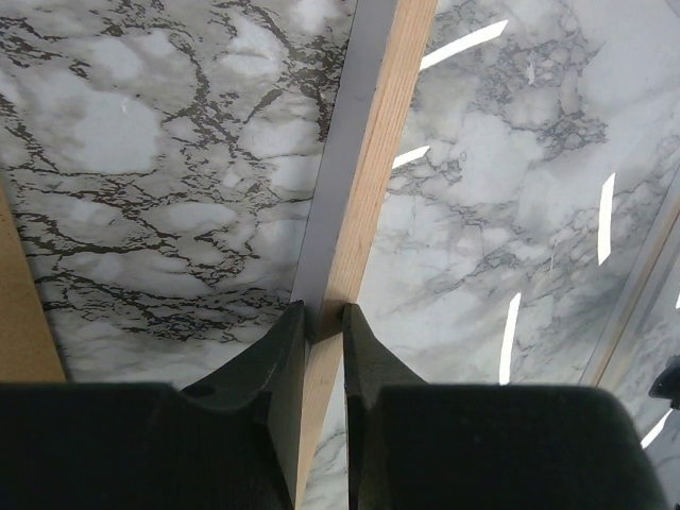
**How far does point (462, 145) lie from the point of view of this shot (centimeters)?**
17.9 centimeters

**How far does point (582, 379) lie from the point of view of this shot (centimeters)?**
37.3 centimeters

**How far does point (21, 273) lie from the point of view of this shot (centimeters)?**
10.5 centimeters

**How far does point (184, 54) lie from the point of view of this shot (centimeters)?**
11.0 centimeters

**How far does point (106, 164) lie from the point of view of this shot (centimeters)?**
10.9 centimeters

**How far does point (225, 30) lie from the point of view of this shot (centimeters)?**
11.3 centimeters

